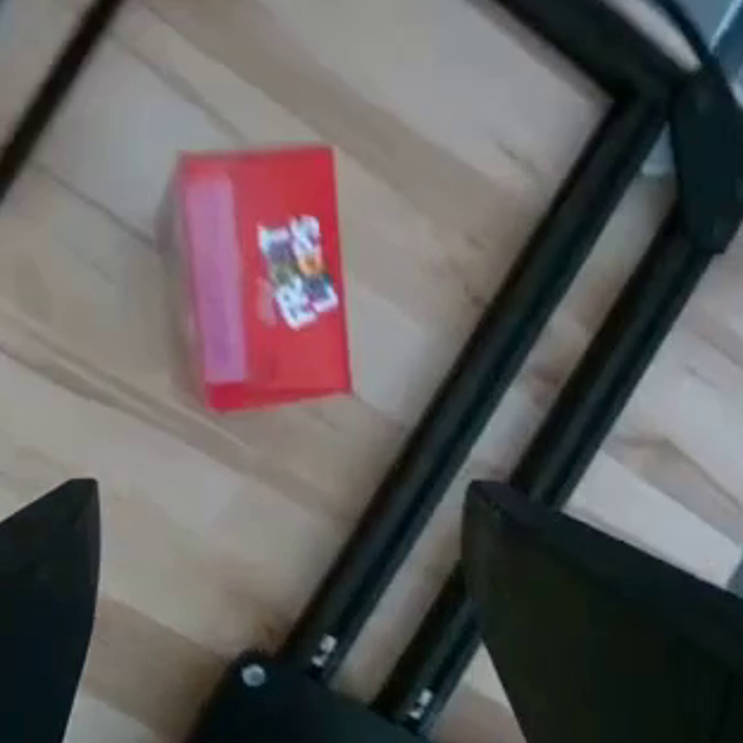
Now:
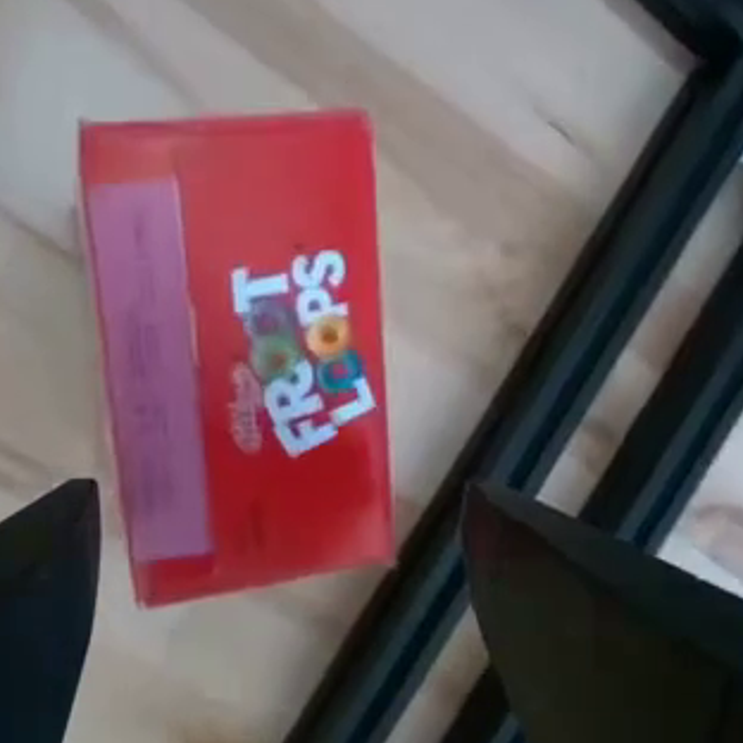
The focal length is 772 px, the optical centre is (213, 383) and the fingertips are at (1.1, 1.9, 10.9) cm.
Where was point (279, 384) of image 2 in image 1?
[284, 288]
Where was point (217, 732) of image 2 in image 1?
[255, 590]
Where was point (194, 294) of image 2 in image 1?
[239, 242]
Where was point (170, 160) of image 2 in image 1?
[227, 173]
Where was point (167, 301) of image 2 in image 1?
[224, 246]
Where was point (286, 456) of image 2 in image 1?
[288, 327]
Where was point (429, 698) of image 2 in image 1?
[418, 577]
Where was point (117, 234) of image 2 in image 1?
[199, 212]
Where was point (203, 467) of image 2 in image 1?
[244, 332]
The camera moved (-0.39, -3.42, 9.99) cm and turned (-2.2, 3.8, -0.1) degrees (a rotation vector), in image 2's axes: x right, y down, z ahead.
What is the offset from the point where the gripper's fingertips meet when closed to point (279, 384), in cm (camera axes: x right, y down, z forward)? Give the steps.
Match in image 1: (284, 288)
Lens distortion: small
Without the rotation = (284, 288) rotated by (2.2, -3.8, 0.1) degrees = (233, 258)
Disparity in y = 258 - 384 = -126 px
Pixels from centre = 258 - 383 = -125 px
Depth = (focal length · move down - pixels from centre · move ahead) / disparity = (772 · (-3.42) - (-125) · 9.99) / (-126) = (-2640.24 - (-1248.75)) / (-126) = -1391.49 / (-126) = 11.0 cm
Right of the camera = (x - centre x) · depth / focal length = (279 - 213) · 11.0 / 772 = 0.9 cm
Down from the camera = (y - centre y) · depth / focal length = (384 - 383) · 11.0 / 772 = 0.0 cm
From the fingertips = (right, down, depth) - fingertips = (0.9, 0.0, 11.0) - (1.1, 1.9, 10.9) = (-0.2, -1.9, 0.1) cm
Would the fingertips close on that exact spot? maybe
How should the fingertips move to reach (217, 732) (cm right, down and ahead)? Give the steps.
Match in image 1: (255, 590)
Lens distortion: small
Without the rotation = (255, 590) rotated by (2.2, -3.8, 0.1) degrees = (203, 558)
Disparity in y = 558 - 732 = -174 px
Pixels from centre = 558 - 383 = 175 px
Depth = (focal length · move down - pixels from centre · move ahead) / disparity = (772 · (-3.42) - 175 · 9.99) / (-174) = (-2640.24 - 1748.25) / (-174) = -4388.49 / (-174) = 25.2 cm
Right of the camera = (x - centre x) · depth / focal length = (217 - 213) · 25.2 / 772 = 0.1 cm
Down from the camera = (y - centre y) · depth / focal length = (732 - 383) · 25.2 / 772 = 11.4 cm
From the fingertips = (right, down, depth) - fingertips = (0.1, 11.4, 25.2) - (1.1, 1.9, 10.9) = (-1.0, 9.5, 14.3) cm
Would the fingertips close on that exact spot? no
